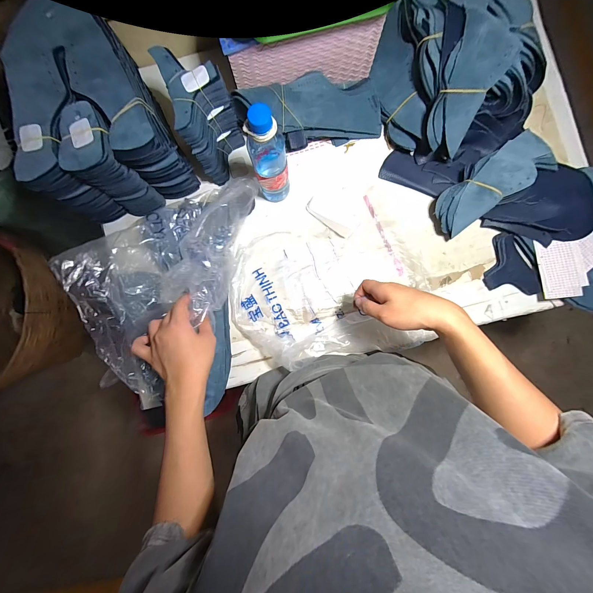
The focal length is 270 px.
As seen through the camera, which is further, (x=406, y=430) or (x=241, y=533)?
(x=406, y=430)

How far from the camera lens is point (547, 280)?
0.515 metres

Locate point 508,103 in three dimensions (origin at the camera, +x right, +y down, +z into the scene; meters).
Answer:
(0.370, -0.337, 0.470)

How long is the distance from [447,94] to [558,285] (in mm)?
409

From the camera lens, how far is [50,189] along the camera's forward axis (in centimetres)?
45.2

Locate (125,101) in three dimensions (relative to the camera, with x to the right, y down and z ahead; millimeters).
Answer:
(-265, -302, 415)

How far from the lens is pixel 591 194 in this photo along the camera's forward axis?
1.701 ft

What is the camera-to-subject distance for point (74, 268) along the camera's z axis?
1.196 ft

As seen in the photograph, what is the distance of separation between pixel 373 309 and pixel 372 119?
1.356ft

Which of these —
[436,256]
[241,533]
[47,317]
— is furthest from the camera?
[47,317]

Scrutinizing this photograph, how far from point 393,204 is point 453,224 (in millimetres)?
118

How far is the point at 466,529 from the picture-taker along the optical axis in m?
0.174

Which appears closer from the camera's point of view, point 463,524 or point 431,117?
point 463,524

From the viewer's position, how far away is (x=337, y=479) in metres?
0.243

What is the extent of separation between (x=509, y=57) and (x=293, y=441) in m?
0.649

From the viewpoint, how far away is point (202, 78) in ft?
1.355

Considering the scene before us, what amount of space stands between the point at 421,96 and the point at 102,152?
555 millimetres

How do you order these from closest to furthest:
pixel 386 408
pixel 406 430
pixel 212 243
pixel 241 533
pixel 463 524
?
pixel 463 524 < pixel 241 533 < pixel 406 430 < pixel 386 408 < pixel 212 243

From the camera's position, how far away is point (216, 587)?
200 millimetres

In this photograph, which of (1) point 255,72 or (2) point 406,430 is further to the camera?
(1) point 255,72

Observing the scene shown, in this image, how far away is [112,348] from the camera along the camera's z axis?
39.9 cm

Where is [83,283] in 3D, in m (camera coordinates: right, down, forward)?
(-0.292, -0.017, 0.369)

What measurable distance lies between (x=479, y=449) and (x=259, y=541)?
195mm
